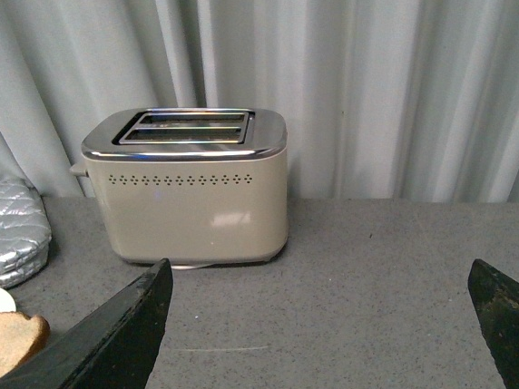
Input: Say whether the bread @ column 20, row 335 is less than 30 in from the pincer tips.
Output: yep
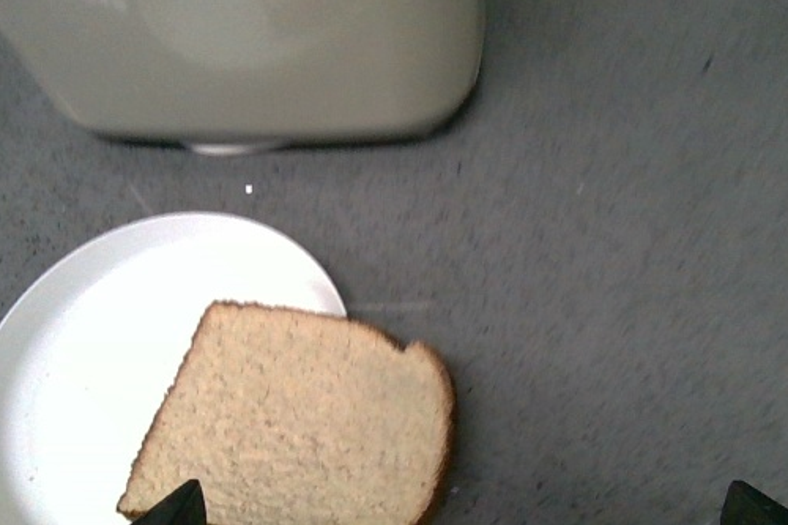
Input: Say whether the plate @ column 76, row 369 is less than 5.2 in from the pincer tips.
Output: nope
